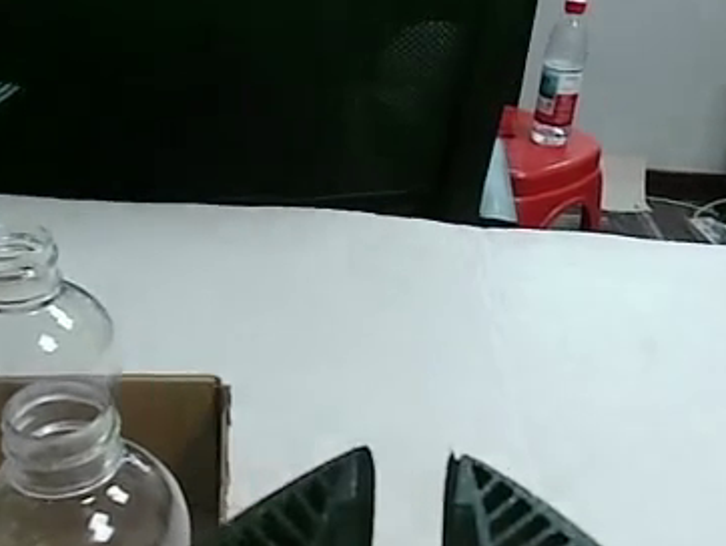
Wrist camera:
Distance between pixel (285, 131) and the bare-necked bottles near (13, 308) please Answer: 43.1 centimetres or so.
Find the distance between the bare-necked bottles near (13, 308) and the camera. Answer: I'd estimate 20.6 centimetres.
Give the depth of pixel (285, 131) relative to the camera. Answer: The camera is 62.4 centimetres from pixel (285, 131).
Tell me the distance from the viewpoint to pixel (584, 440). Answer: The camera is 33.2 centimetres from pixel (584, 440).
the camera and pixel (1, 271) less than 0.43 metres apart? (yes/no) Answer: Yes.
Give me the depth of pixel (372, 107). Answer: Approximately 61.6 centimetres.
